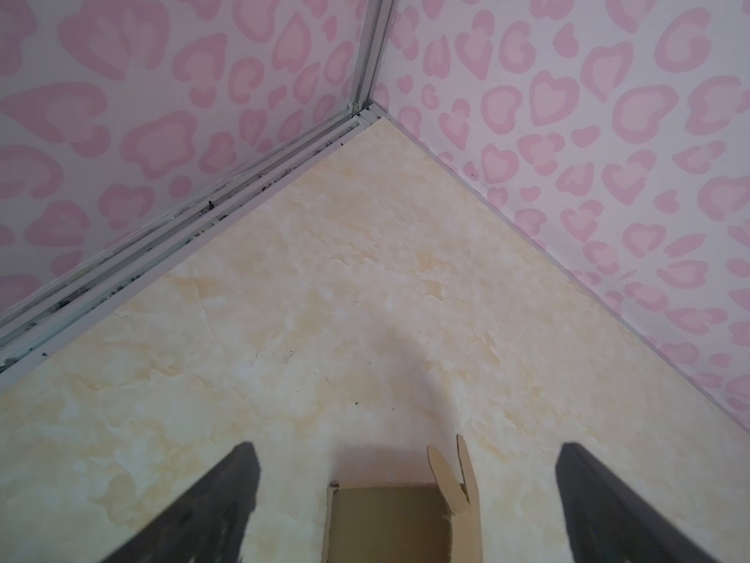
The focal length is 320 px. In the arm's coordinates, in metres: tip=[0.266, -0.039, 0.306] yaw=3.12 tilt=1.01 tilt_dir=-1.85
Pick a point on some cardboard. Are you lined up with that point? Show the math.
Cardboard: at (385, 522)
Going straight down, the gripper lands at: (302, 460)
Error right in the picture ≈ 0.093 m
Error up in the picture ≈ -0.055 m
Picture right, in the arm's axes = (cos(yaw), sin(yaw)) = (cos(3.12), sin(3.12)) = (-1.000, 0.022)
Picture up, in the arm's axes = (-sin(yaw), cos(yaw)) = (-0.022, -1.000)
Move = error right · picture right + error up · picture up = 0.093 · (-1.000, 0.022) + (-0.055) · (-0.022, -1.000) = (-0.092, 0.057) m
Target = tip + move = (0.266, -0.039) + (-0.092, 0.057) = (0.174, 0.018) m
Distance to move = √((-0.092)² + 0.057²) = 0.108 m
Lined up (within 0.02 m)? 0.108 ≥ 0.02, so no
